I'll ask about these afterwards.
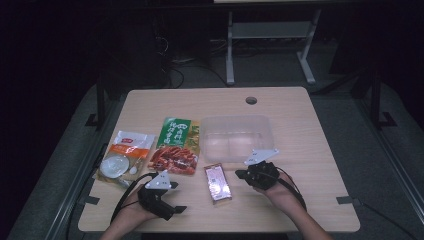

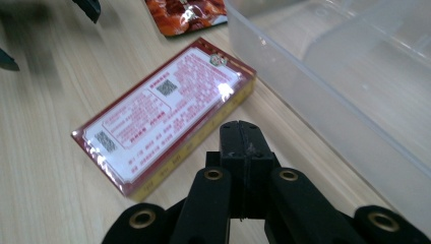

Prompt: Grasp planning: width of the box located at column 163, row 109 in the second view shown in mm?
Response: approximately 62 mm

